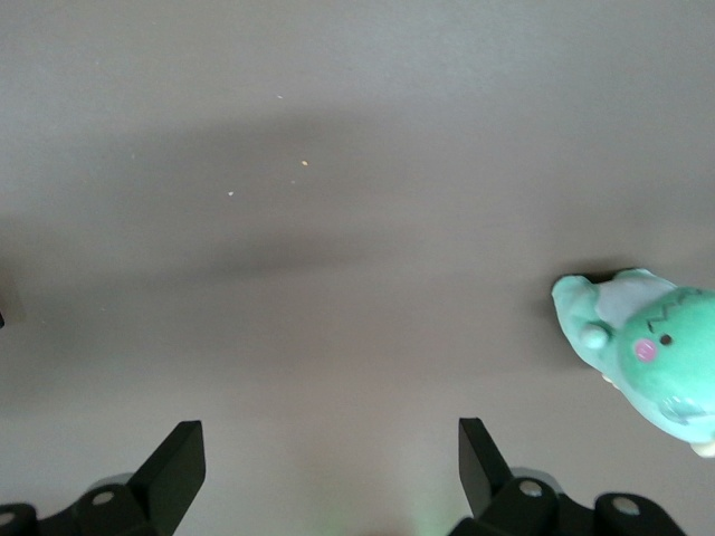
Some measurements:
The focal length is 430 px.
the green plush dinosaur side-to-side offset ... 23.3cm right.
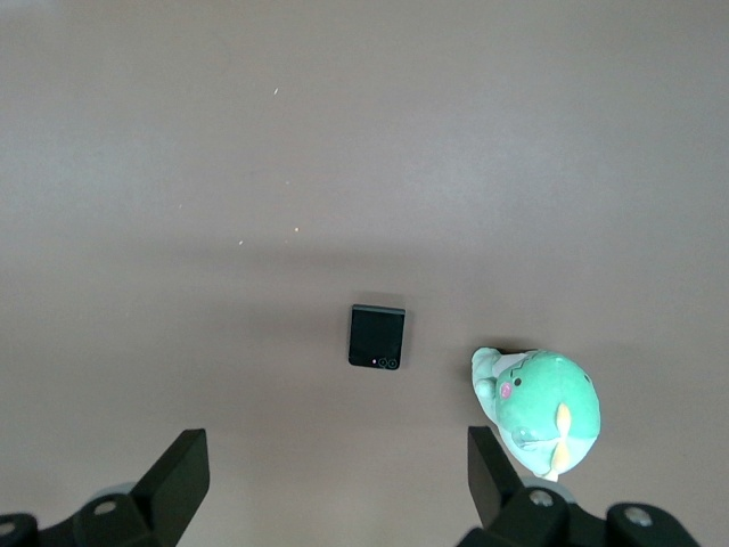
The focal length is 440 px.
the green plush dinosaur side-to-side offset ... 18.0cm right.
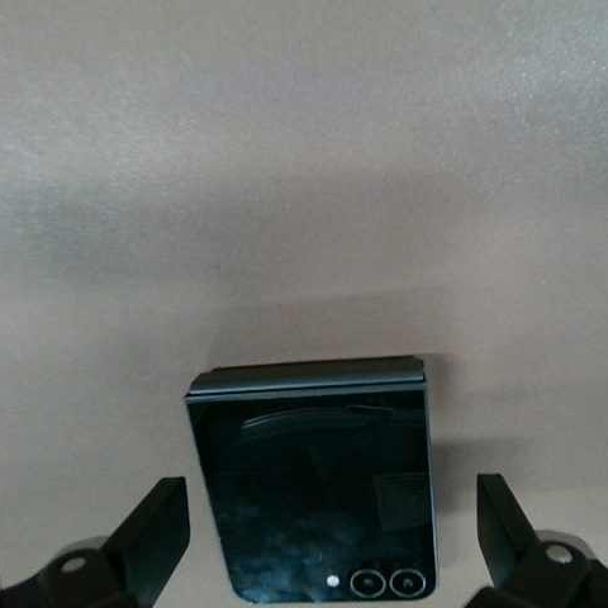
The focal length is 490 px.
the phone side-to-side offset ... 0.5cm left.
